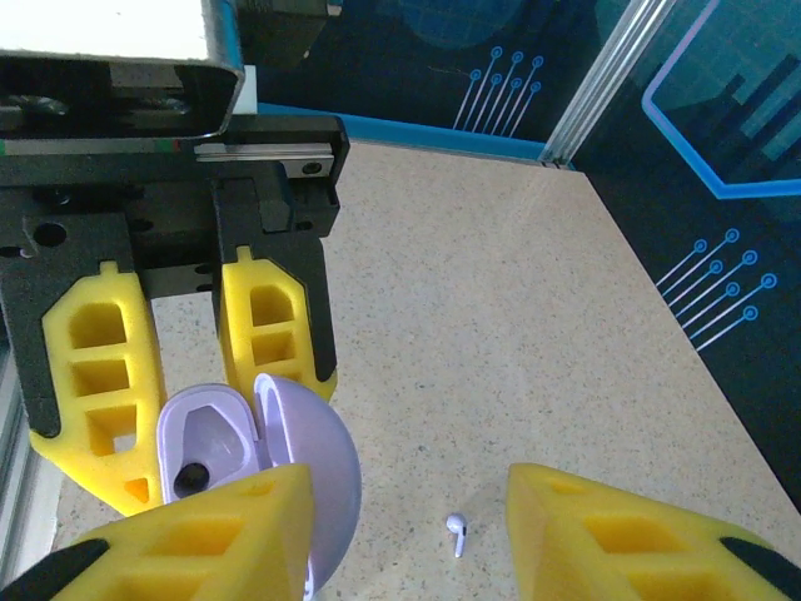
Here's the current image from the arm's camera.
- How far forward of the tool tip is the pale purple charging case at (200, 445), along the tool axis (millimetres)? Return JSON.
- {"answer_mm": 15}
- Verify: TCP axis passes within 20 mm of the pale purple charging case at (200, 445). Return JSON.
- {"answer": false}
